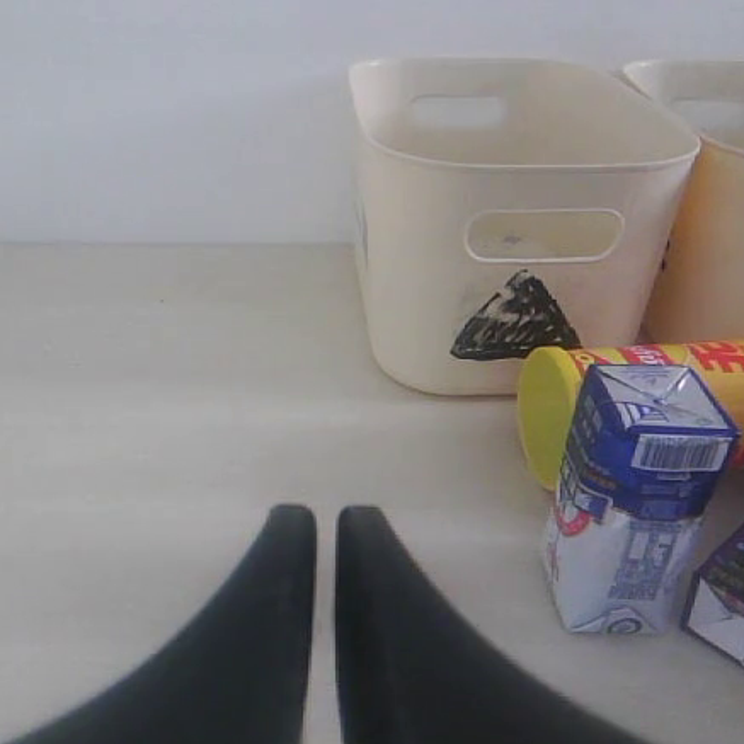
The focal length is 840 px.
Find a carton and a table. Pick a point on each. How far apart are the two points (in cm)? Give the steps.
Carton: at (635, 494), depth ≈ 30.8 cm
Table: at (51, 443), depth ≈ 46.3 cm
Gap across the image ≈ 26.6 cm
Depth gap = 46.3 - 30.8 = 15.5 cm
Total distance = √(gap across the image² + depth gap²) = √(26.6² + 15.5²) = 30.8 cm
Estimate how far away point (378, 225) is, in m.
0.47
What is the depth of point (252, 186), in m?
0.67
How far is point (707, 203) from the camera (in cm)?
47.1
